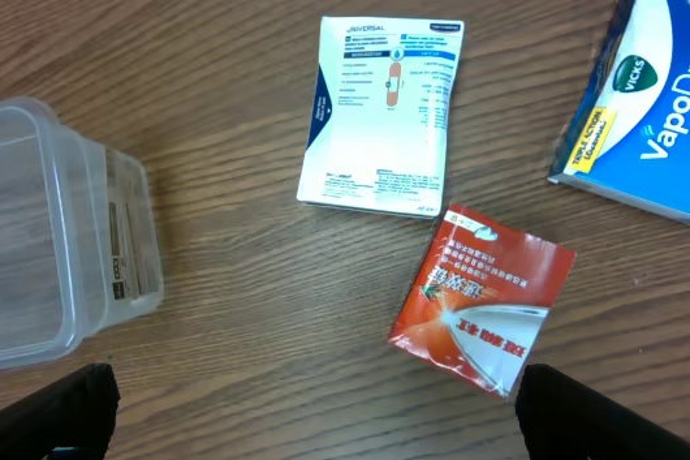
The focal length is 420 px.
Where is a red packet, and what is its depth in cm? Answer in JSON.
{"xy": [484, 300], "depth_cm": 22.9}
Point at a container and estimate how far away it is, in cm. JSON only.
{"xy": [22, 248], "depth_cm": 32.9}
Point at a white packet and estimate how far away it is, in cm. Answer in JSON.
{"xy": [387, 115], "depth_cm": 23.5}
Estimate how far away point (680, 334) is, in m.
0.235
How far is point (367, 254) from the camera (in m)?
0.274
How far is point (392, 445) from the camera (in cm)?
26.7
